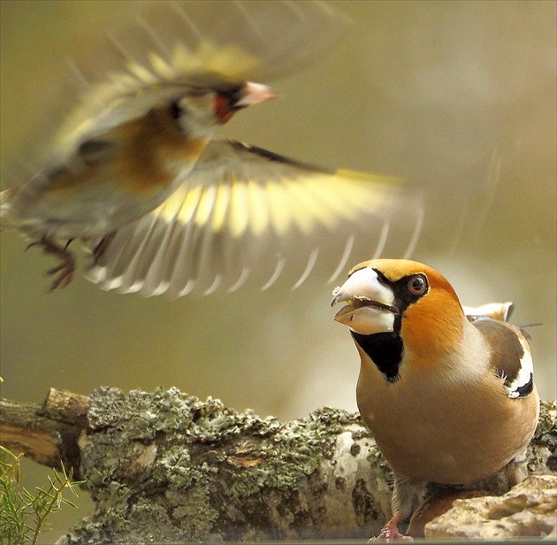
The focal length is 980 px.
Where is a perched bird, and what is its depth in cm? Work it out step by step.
Location: (436, 379)
Endpoints: (380, 259), (484, 477)
Apparent span = √((484 - 380)² + (477 - 259)²) = 242 px
Real span ≈ 8.8 cm
Distance = focal length · real span / apparent span = 980 · 8.8 / 242 = 35.6 cm
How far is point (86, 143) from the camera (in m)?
0.353
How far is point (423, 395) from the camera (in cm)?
35.5
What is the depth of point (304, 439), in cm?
40.4
